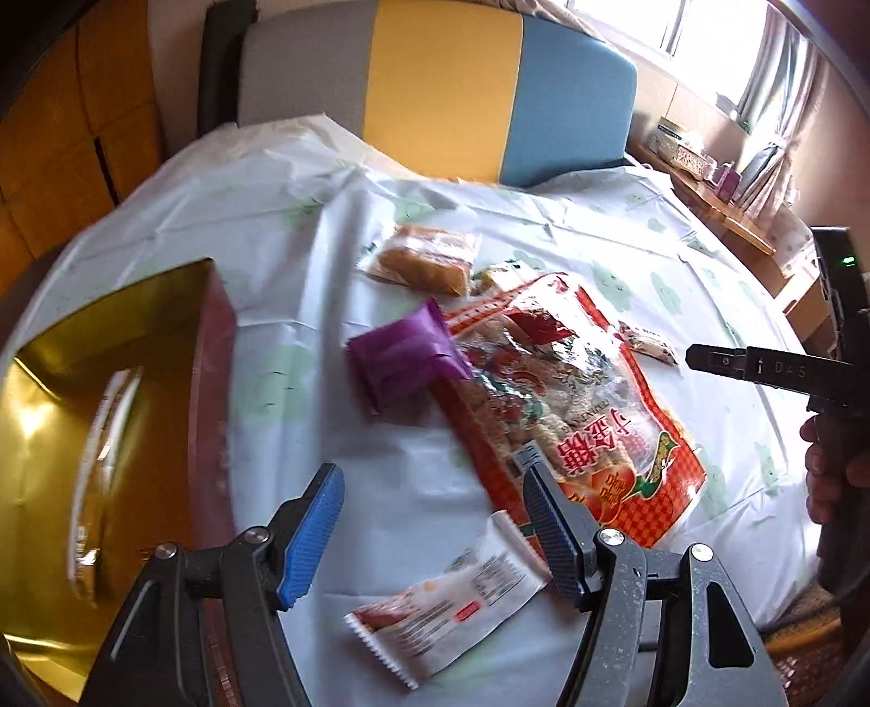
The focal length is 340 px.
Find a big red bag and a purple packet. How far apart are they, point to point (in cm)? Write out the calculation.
Big red bag: pixel (557, 381), depth ≈ 18.6 cm
Purple packet: pixel (397, 359), depth ≈ 17.8 cm
Difference in the image plane ≈ 9.3 cm
Depth difference = 18.6 - 17.8 = 0.8 cm
Straight-line distance = √(difference in the image plane² + depth difference²) = √(9.3² + 0.8²) = 9.3 cm
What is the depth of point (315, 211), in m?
0.292
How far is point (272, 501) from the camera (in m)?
0.156
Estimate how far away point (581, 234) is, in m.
0.344
